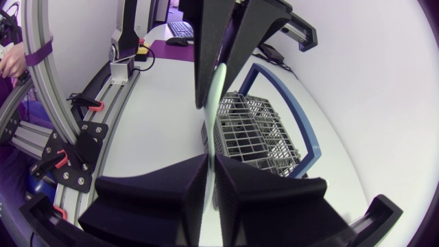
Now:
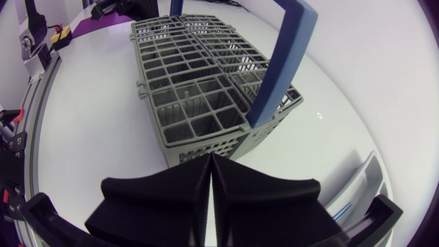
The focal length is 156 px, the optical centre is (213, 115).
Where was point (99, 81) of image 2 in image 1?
[179, 113]
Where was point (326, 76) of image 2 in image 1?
[344, 151]
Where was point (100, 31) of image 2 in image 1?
[176, 63]
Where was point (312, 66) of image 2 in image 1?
[335, 141]
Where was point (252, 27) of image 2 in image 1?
[297, 98]
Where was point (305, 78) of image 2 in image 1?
[326, 151]
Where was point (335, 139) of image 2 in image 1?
[334, 202]
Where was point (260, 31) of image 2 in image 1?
[303, 102]
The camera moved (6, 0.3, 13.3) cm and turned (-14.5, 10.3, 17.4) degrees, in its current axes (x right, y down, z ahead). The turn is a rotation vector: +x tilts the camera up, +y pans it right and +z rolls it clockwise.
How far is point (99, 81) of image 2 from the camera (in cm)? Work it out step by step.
In image 1: (179, 113)
Lens distortion: too large to triangulate
Estimated depth ≈ 26.0 cm
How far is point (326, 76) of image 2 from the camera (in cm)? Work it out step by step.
In image 1: (344, 151)
Lens distortion: too large to triangulate
Estimated depth ≈ 47.0 cm
